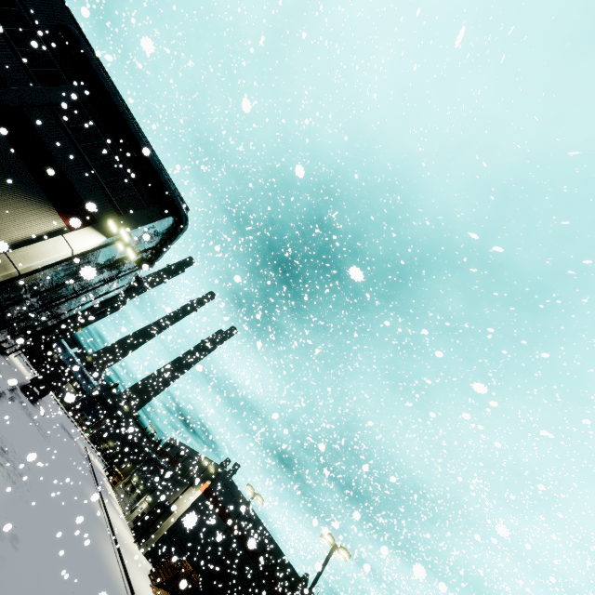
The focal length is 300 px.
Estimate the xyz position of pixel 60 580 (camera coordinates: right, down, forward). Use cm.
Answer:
(-970, 1160, 1220)

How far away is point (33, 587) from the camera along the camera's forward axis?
10125mm

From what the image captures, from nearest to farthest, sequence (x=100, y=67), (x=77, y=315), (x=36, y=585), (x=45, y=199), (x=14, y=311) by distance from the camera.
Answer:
1. (x=36, y=585)
2. (x=45, y=199)
3. (x=100, y=67)
4. (x=14, y=311)
5. (x=77, y=315)

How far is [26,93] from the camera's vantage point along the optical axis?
53.6 feet

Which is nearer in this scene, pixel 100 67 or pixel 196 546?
pixel 100 67

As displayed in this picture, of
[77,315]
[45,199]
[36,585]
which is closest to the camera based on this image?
[36,585]

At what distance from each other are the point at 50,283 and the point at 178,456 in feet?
122

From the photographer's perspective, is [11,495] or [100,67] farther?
[100,67]

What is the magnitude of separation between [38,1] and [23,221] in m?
14.0

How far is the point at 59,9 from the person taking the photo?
723 inches

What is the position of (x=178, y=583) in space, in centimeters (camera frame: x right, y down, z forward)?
(-1057, 2530, 2633)

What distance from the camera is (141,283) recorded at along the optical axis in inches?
1485

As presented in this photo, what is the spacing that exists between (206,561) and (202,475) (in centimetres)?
878

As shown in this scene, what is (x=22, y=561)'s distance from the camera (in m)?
10.6

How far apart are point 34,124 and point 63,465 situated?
28937 mm

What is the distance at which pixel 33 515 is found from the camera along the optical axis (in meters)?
14.1

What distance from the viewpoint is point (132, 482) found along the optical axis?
47.4m

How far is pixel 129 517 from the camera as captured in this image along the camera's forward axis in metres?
39.0

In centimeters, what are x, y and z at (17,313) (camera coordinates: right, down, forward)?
(-2244, 130, 2381)

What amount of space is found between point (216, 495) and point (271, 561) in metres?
12.7

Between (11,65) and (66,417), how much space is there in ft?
227

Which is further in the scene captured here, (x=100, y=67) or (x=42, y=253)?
(x=100, y=67)

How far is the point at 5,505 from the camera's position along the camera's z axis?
40.4 ft
